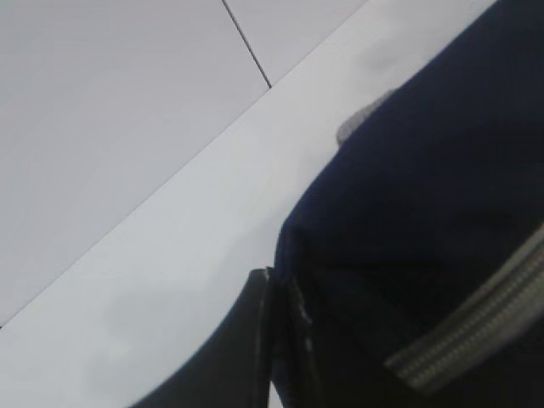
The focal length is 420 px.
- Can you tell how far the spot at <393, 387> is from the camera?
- 66mm.
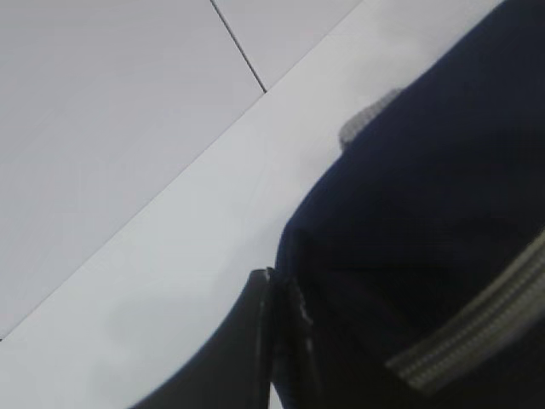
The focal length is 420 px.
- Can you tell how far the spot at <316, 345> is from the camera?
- 79mm.
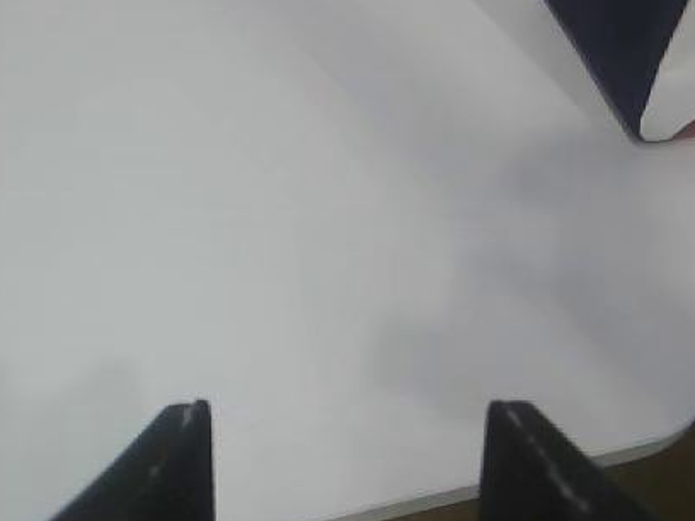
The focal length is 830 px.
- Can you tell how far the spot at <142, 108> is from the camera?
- 336mm.
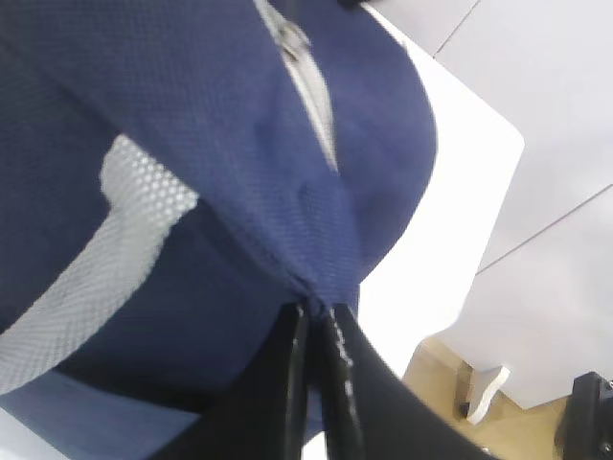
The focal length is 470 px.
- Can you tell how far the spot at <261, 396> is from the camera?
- 77mm.
